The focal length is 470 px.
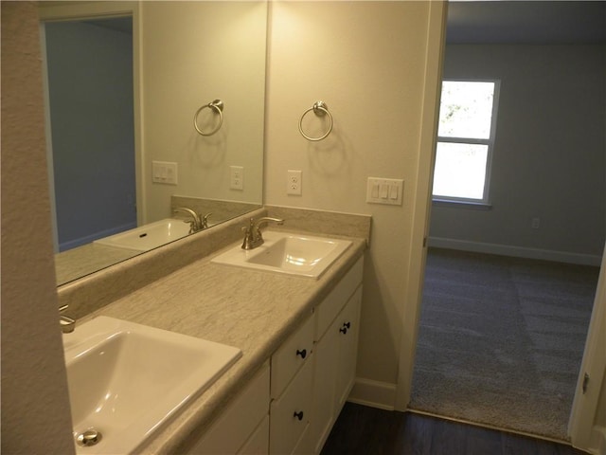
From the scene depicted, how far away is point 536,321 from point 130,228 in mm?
3116

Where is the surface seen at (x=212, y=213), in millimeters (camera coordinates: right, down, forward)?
(-387, -59, 2018)

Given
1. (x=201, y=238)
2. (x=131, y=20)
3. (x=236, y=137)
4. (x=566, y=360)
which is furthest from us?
(x=566, y=360)

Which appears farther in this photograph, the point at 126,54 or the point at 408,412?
the point at 408,412

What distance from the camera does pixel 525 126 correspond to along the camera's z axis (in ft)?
16.6

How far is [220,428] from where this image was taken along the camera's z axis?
964 mm

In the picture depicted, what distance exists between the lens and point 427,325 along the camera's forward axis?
334cm

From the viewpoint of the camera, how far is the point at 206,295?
145 cm

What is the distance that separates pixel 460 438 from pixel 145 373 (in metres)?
1.65

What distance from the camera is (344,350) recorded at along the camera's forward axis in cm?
204

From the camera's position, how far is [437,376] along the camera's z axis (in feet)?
8.69

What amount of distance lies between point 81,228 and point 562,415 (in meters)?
2.34

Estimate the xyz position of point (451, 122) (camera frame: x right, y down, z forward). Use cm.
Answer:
(169, -119, 536)

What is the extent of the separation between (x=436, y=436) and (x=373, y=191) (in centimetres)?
116

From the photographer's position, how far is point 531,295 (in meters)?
4.08

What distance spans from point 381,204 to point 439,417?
1.08 metres

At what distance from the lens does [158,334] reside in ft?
3.75

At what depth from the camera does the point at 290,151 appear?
2277 mm

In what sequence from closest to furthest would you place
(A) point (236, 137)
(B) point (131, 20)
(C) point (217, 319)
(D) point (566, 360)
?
(C) point (217, 319) < (B) point (131, 20) < (A) point (236, 137) < (D) point (566, 360)

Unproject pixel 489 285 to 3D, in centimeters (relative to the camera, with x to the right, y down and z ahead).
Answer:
(169, 53, 428)

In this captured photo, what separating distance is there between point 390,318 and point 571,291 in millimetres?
2753

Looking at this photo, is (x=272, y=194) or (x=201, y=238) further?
(x=272, y=194)

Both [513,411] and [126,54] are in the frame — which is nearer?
[126,54]
